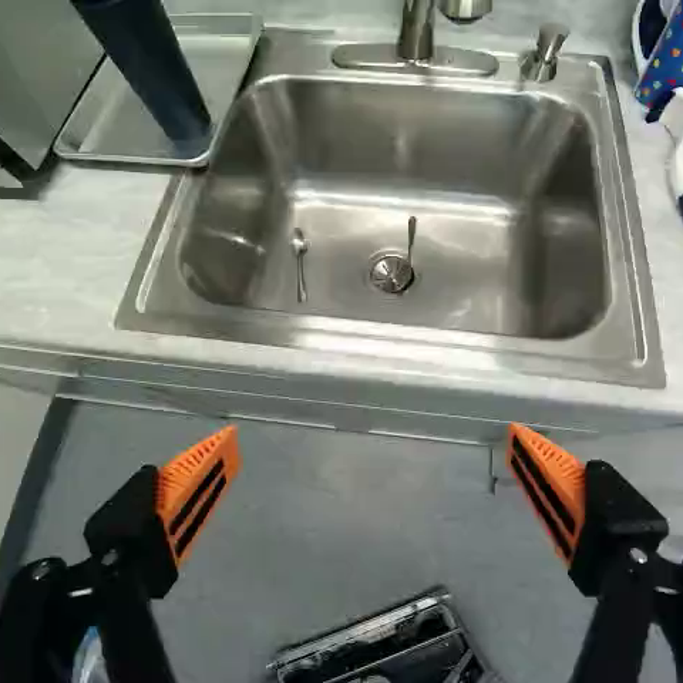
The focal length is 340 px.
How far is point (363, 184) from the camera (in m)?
0.692
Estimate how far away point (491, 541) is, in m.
1.103
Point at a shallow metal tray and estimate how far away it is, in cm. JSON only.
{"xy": [98, 127], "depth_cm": 50.0}
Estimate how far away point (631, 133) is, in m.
0.475
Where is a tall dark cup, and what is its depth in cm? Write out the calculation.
Pixel: (147, 64)
Endpoints: (128, 83), (179, 47)
Size in pixels = √((179 − 128)² + (83 − 47)²) = 62 px
Real size ≈ 7.7 cm
Depth = focal length × real size ÷ size in pixels = 340 × 7.7 ÷ 62 = 42.2 cm
